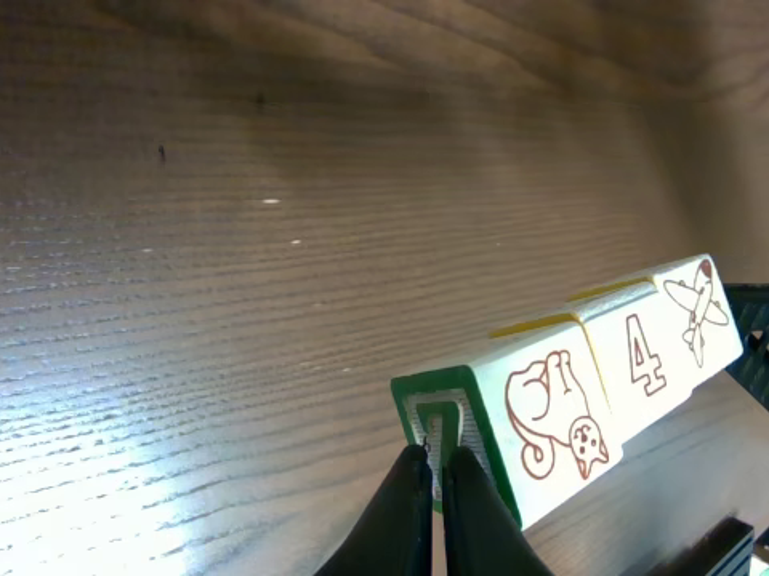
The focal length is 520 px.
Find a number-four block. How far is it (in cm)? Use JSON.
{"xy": [580, 375], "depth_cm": 10.2}
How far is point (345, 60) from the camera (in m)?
0.198
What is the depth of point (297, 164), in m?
0.193
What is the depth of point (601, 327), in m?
0.108
